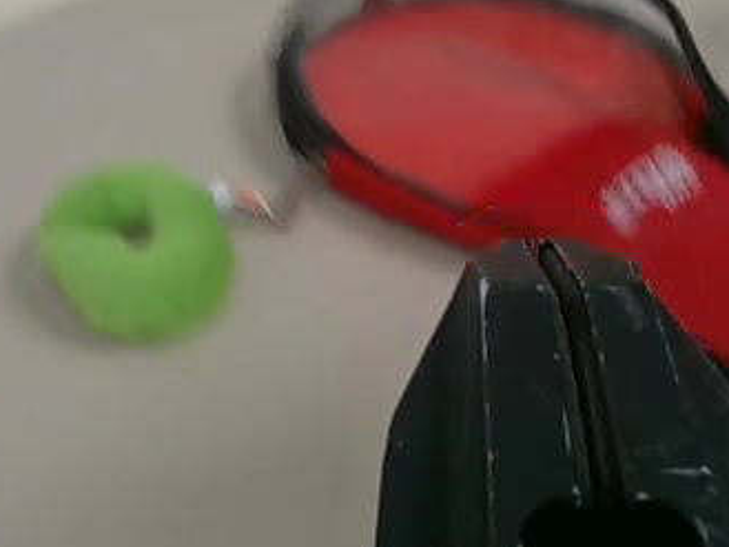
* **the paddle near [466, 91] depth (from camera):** 36 cm
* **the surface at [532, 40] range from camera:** 39 cm
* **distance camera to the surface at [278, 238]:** 30 cm
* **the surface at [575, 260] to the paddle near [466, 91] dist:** 29 cm
